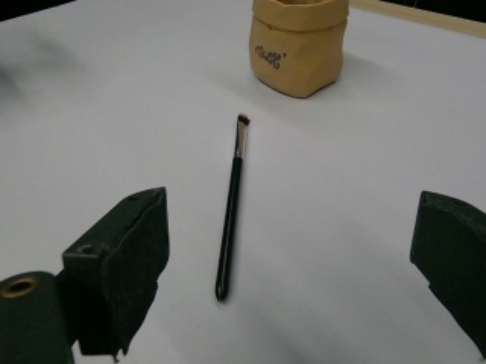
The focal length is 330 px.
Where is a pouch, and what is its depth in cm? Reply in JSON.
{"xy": [299, 46], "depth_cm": 24.9}
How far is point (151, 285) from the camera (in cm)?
8.4
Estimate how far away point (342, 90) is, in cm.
28.2
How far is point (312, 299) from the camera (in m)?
0.16
